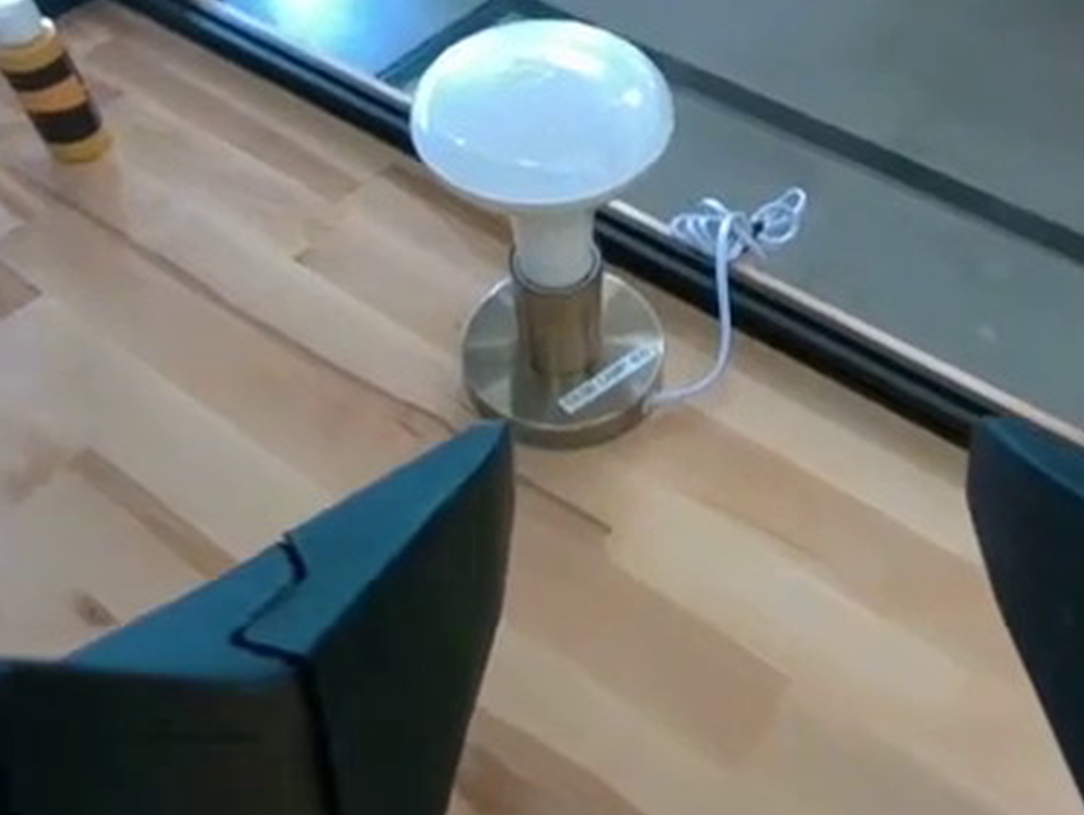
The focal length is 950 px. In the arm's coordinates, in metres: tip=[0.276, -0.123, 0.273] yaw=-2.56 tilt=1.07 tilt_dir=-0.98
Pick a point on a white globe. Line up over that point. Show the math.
White globe: pixel (540, 105)
Going straight down, the gripper lands: below the image
Error right in the image ≈ -0.060 m
Error up in the image ≈ 0.212 m
Image right, in the arm's axes = (cos(yaw), sin(yaw)) = (cos(-2.56), sin(-2.56)) = (-0.836, -0.549)
Image up, in the arm's axes = (-sin(yaw), cos(yaw)) = (0.549, -0.836)
Move = error right × image right + error up × image up = -0.060 × (-0.836, -0.549) + 0.212 × (0.549, -0.836) = (0.167, -0.144) m
Target = tip + move = (0.276, -0.123) + (0.167, -0.144) = (0.443, -0.267) m
Length of the move = √(0.167² + (-0.144)²) = 0.221 m
Lined up before moving (within 0.02 m)? 0.221 ≥ 0.02, so no
